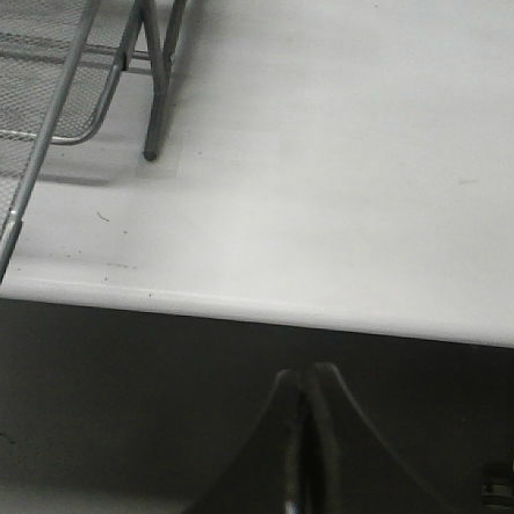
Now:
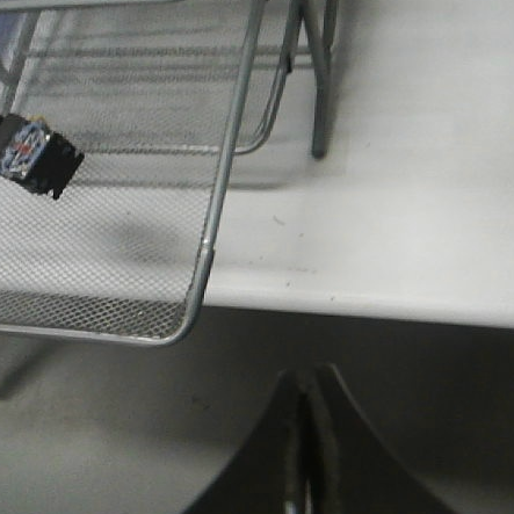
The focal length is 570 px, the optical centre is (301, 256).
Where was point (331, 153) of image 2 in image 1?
[163, 157]
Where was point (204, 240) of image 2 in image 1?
[12, 211]
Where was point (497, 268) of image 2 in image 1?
[309, 274]
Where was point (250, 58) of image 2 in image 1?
[78, 43]
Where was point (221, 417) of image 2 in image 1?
[31, 448]
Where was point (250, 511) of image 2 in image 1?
on the gripper
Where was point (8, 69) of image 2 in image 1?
out of view
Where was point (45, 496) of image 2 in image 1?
out of view
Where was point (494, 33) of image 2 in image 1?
[322, 69]
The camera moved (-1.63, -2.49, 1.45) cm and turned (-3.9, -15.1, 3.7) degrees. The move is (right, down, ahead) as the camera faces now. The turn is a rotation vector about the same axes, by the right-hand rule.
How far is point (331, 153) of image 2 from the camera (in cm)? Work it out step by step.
In image 1: (163, 157)
Lens distortion: small
With the camera's turn undone = (163, 157) rotated by (3.9, 15.1, -3.7) degrees = (308, 124)
Shift in y = 124 − 153 = -29 px
Pixels from centre = 124 − 256 = -132 px
Depth = (focal length × move down − pixels from centre × move ahead) / shift = (570 × (-2.49) − (-132) × 1.45) / (-29) = (-1419.3 − (-191.4)) / (-29) = -1227.9 / (-29) = 42.3 cm
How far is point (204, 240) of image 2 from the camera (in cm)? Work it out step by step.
In image 1: (12, 211)
Lens distortion: small
With the camera's turn undone = (12, 211) rotated by (3.9, 15.1, -3.7) degrees = (178, 190)
Shift in y = 190 − 240 = -50 px
Pixels from centre = 190 − 256 = -66 px
Depth = (focal length × move down − pixels from centre × move ahead) / shift = (570 × (-2.49) − (-66) × 1.45) / (-50) = (-1419.3 − (-95.7)) / (-50) = -1323.6 / (-50) = 26.5 cm
